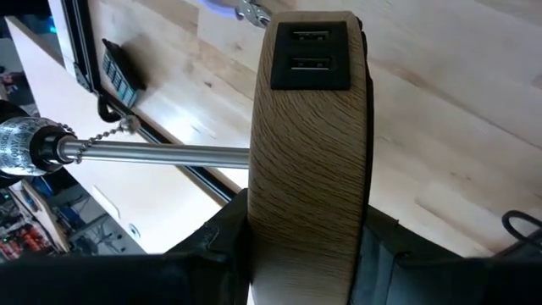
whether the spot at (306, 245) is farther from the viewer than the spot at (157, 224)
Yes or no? no
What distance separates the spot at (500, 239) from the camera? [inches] 12.9 inches
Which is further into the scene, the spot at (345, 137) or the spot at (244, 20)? the spot at (244, 20)
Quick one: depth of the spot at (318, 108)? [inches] 3.1 inches
